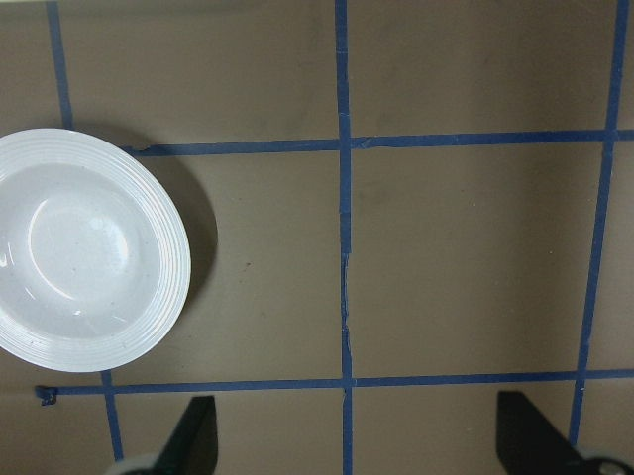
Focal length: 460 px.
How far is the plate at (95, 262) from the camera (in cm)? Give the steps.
Real span ≈ 21.4 cm
Edges: (95, 138), (95, 370)
Apparent span = 370 − 138 = 232 px
Distance = focal length × real span / apparent span = 460 × 21.4 / 232 = 42.4 cm
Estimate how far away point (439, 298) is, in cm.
44.6
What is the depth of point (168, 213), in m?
0.392
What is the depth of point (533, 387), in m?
0.469
